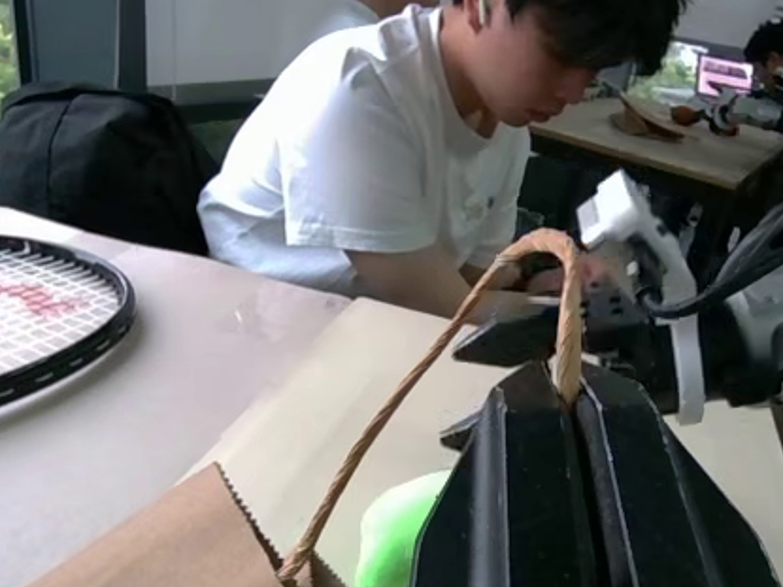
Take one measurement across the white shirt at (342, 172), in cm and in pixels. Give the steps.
Actual span ≈ 34.9 cm
Opposite edges: (203, 221), (470, 129)
Span in the image = √((470 - 203)² + (221 - 129)²) = 282 px
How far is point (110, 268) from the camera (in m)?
0.624
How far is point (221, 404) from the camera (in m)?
0.510
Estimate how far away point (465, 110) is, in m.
0.884
